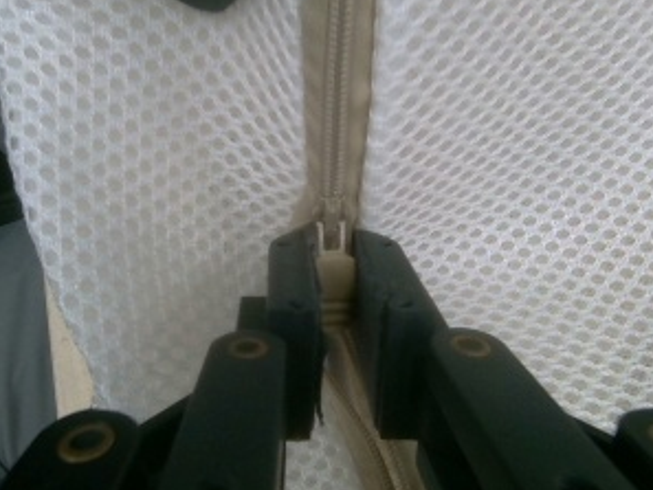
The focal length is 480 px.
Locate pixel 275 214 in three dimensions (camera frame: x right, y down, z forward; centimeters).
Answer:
(-1.1, -0.6, 10.0)

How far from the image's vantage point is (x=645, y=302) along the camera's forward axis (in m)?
0.107

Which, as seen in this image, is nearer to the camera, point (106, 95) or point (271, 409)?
point (271, 409)

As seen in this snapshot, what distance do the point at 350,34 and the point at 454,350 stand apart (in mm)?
65

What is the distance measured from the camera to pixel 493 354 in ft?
0.219

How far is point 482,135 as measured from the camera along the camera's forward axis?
0.110 m

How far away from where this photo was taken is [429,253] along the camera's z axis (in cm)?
11.0

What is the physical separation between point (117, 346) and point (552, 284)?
0.092 m

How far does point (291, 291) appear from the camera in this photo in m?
0.077

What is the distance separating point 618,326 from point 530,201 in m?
0.032

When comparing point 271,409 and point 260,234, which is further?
point 260,234

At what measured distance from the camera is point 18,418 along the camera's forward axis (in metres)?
0.185

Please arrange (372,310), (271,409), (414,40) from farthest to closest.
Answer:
(414,40) → (372,310) → (271,409)

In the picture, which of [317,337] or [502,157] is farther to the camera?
[502,157]

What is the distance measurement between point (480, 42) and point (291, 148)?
47 millimetres

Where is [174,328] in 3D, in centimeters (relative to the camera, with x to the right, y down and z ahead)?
(-3.1, 1.7, 9.6)

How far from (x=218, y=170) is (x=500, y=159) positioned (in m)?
0.063

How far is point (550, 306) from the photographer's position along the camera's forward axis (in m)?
0.108

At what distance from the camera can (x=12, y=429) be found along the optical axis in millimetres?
184

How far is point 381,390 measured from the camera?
7.5 centimetres

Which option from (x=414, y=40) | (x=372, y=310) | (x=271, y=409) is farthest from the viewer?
(x=414, y=40)

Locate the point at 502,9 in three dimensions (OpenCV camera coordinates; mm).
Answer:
(37, -50, 105)

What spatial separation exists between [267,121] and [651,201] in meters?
0.085
